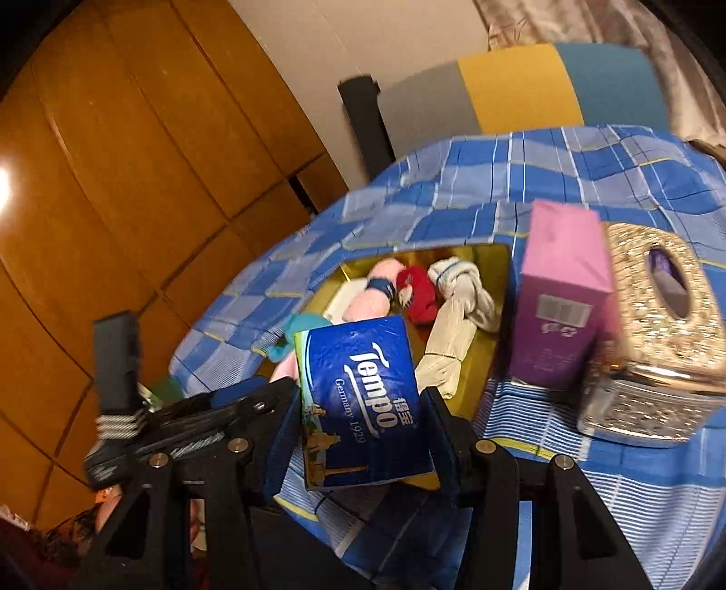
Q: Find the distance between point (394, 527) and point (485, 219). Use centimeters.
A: 46.6 centimeters
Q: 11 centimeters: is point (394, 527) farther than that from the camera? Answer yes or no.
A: Yes
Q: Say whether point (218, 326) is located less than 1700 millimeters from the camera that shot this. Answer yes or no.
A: Yes
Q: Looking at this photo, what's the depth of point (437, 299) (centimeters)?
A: 32.7 centimeters
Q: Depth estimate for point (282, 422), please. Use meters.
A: 0.090 meters
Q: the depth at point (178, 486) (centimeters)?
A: 5.8 centimeters
